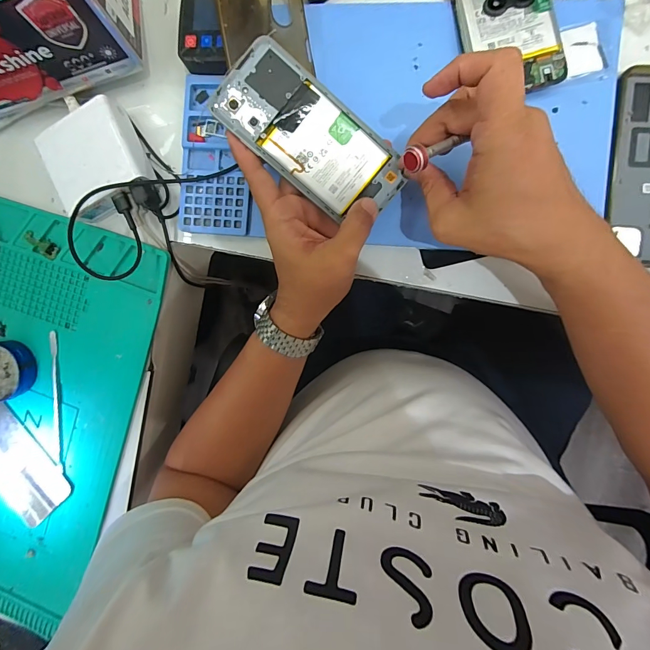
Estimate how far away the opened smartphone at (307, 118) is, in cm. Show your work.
Edge pixels: (232, 68), (384, 207)
Physical span across the view ~ 16.8 cm
Span in the image = sqrt((384 - 232)**2 + (207 - 68)**2) = 206 px
Focal length ~ 350 px
Depth = focal length * physical span / span in the image = 350 * 16.8 / 206 = 28.5 cm
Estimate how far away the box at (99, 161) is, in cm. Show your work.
Edge pixels: (62, 117), (111, 211)
Physical span across the view ~ 10.5 cm
Span in the image = sqrt((111 - 62)**2 + (211 - 117)**2) = 106 px
Depth = focal length * physical span / span in the image = 350 * 10.5 / 106 = 34.7 cm
